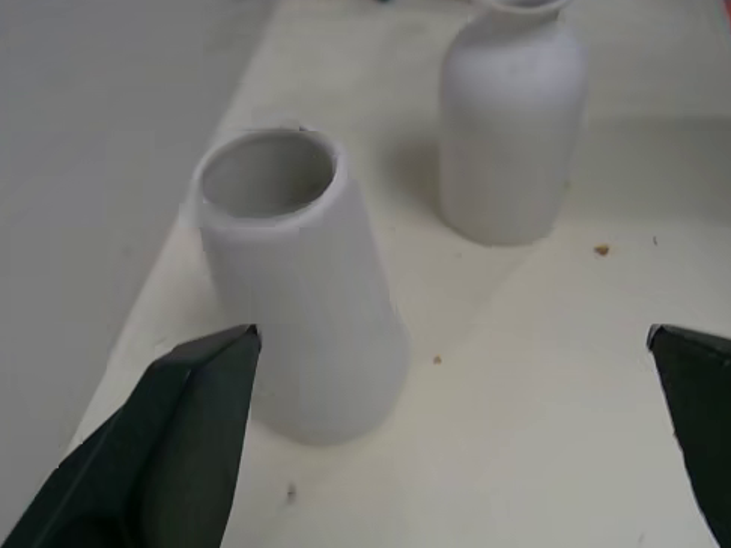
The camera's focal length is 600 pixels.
### Work out how far pixel (379, 360) is from the camera's viewpoint.
A: 187.1 cm
B: 97.8 cm
C: 26.7 cm
D: 51.1 cm
C

### Work out how far pixel (581, 262) is from the camera's viewpoint.
A: 69.4 cm
B: 33.3 cm
C: 144.7 cm
B

### Work out how far pixel (354, 191) is from the camera's viewpoint.
A: 11.8 cm
B: 37.6 cm
C: 21.0 cm
C

